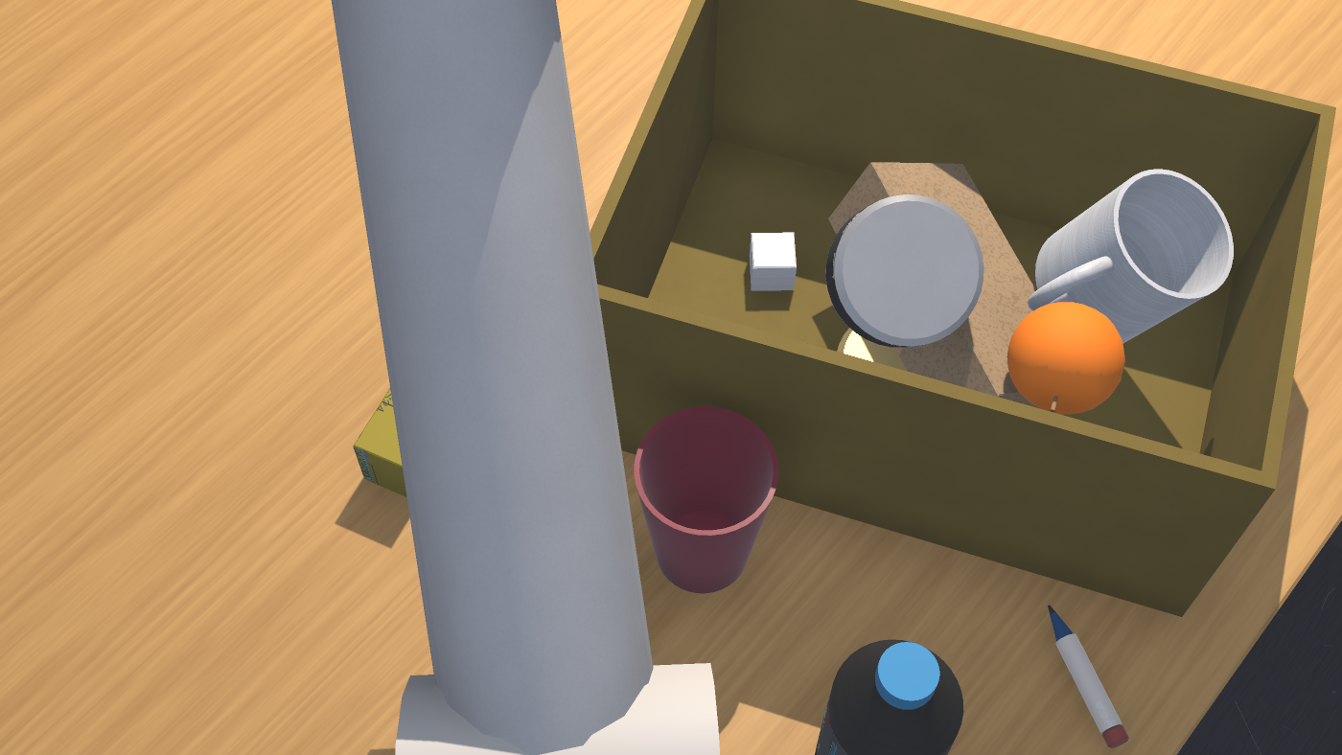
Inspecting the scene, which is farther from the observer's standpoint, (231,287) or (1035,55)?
(231,287)

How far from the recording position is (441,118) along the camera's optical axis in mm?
429

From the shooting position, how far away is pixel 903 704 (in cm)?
78.9

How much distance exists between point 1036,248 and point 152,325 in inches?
23.15

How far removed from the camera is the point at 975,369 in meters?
0.927

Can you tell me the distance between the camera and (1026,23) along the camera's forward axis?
1.200 meters

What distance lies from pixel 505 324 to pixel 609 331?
467 mm

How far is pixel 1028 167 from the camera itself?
105.8 cm

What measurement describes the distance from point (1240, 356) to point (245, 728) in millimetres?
621

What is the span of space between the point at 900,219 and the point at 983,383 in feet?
0.346

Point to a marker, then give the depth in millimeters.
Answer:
[1088, 683], 929 millimeters

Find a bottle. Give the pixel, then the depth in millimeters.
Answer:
(891, 703), 793 millimeters

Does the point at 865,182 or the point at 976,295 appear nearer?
the point at 976,295

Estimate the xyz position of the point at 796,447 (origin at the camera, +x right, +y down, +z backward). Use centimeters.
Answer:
(7.2, 4.1, -94.2)

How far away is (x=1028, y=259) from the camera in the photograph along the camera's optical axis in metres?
1.089

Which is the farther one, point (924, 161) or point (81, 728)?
point (924, 161)

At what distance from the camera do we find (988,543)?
0.964 metres

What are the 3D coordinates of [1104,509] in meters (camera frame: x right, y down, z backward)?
(0.237, 0.072, -0.887)

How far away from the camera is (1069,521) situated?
0.911m
